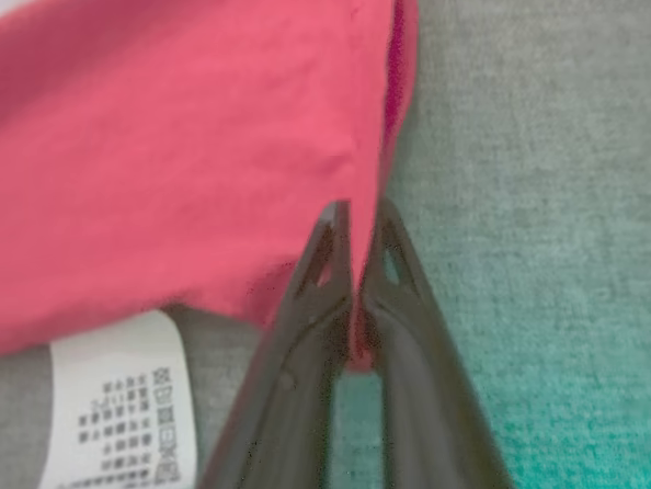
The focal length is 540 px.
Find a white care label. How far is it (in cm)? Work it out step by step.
Location: (121, 404)
Opposite edges: (51, 419), (195, 412)
Size in the image = √((195 - 51)² + (419 - 412)²) = 144 px
Physical size ≈ 2.7 cm
Depth = focal length × physical size / size in the image = 540 × 2.7 / 144 = 10.1 cm
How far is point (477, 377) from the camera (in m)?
0.091
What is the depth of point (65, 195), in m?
0.116
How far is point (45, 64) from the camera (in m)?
0.130
